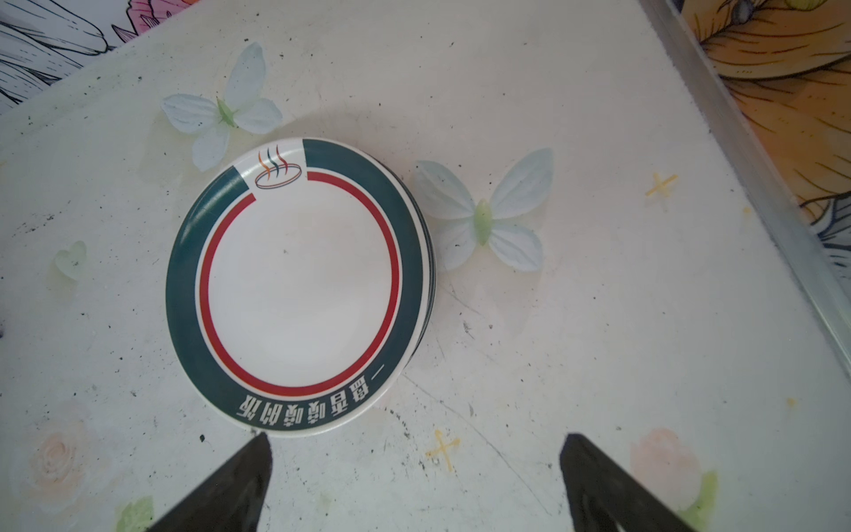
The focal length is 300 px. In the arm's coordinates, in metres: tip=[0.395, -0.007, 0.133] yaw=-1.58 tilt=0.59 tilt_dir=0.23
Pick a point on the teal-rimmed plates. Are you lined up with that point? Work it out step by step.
Teal-rimmed plates: pixel (299, 285)
Going straight down, the gripper lands at: (440, 375)
Error right in the image ≈ -0.095 m
Error up in the image ≈ 0.060 m
Image right, in the arm's axes = (cos(yaw), sin(yaw)) = (cos(-1.58), sin(-1.58)) = (-0.009, -1.000)
Image up, in the arm's axes = (-sin(yaw), cos(yaw)) = (1.000, -0.009)
Move = error right × image right + error up × image up = -0.095 × (-0.009, -1.000) + 0.060 × (1.000, -0.009) = (0.061, 0.094) m
Target = tip + move = (0.395, -0.007) + (0.061, 0.094) = (0.456, 0.087) m
Distance to move = √(0.061² + 0.094²) = 0.112 m
Lined up (within 0.02 m)? 0.112 ≥ 0.02, so no
